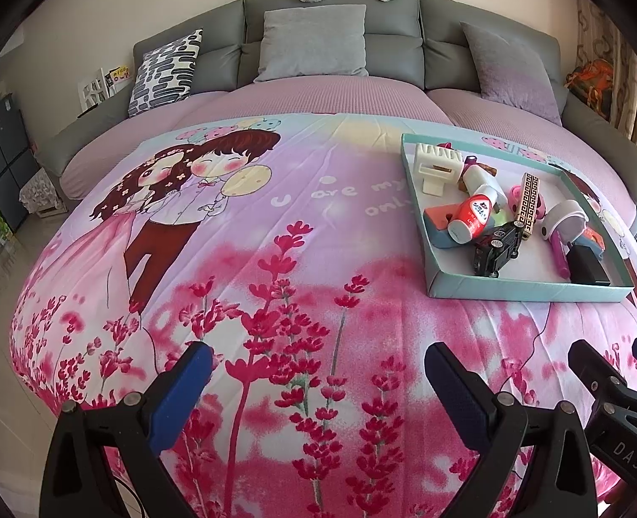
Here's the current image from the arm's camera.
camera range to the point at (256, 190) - 0.28 m
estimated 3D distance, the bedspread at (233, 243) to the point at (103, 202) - 0.30 m
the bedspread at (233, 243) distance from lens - 0.23 m
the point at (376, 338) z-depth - 0.16 m
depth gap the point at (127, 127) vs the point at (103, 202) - 0.45 m
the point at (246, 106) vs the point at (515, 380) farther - the point at (246, 106)
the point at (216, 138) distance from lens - 0.39 m
